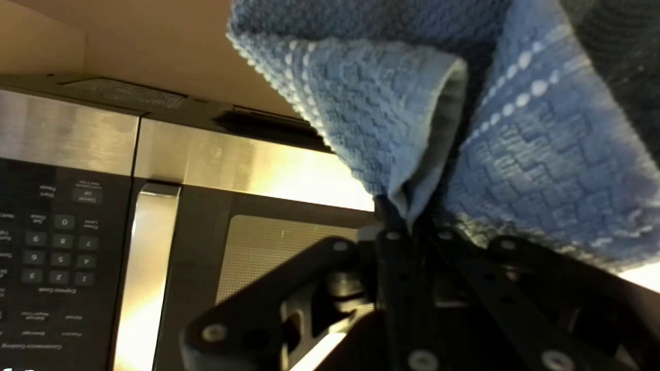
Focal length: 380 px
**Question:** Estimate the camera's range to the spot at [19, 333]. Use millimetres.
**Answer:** About 381 millimetres

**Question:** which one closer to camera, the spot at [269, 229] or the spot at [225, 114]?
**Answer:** The spot at [269, 229]

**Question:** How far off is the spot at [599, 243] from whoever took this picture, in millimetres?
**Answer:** About 122 millimetres

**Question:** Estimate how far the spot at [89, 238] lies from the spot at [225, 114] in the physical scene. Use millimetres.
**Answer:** About 226 millimetres

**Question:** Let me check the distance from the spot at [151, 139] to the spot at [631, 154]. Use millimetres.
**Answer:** About 376 millimetres

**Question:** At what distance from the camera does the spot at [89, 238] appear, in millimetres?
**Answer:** About 380 millimetres

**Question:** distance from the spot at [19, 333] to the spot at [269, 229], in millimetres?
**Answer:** About 267 millimetres

